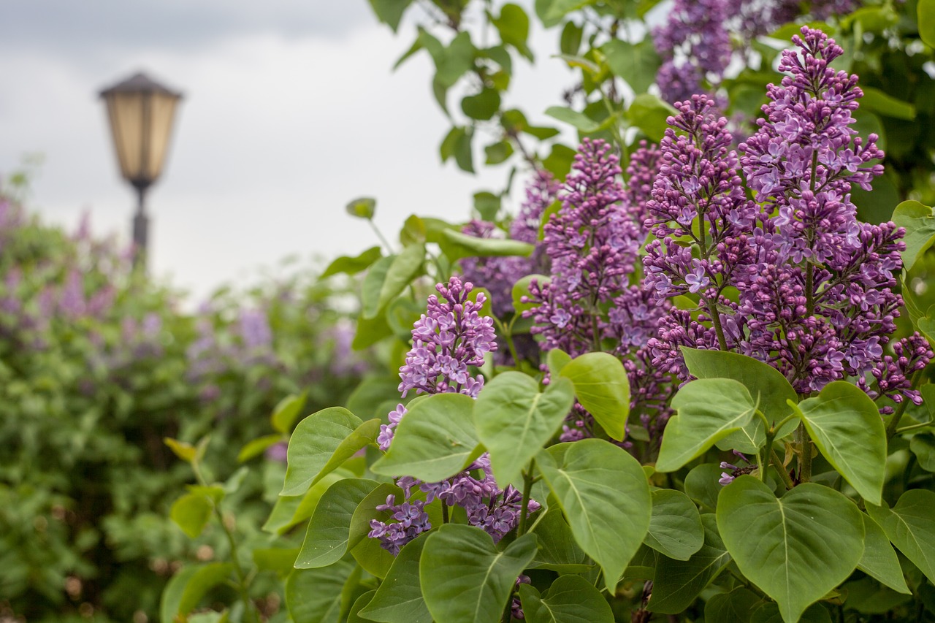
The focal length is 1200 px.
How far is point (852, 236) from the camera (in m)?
0.682
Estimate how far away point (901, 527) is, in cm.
68.9
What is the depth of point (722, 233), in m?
0.704
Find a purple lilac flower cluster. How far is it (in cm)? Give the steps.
Location: (780, 235)
Endpoints: (794, 39), (800, 392)
Size in the image = sqrt((800 - 794)^2 + (392 - 39)^2) = 353 px
Physical size ≈ 20.6 cm
Distance = focal length * physical size / size in the image = 1200 * 20.6 / 353 = 70.0 cm
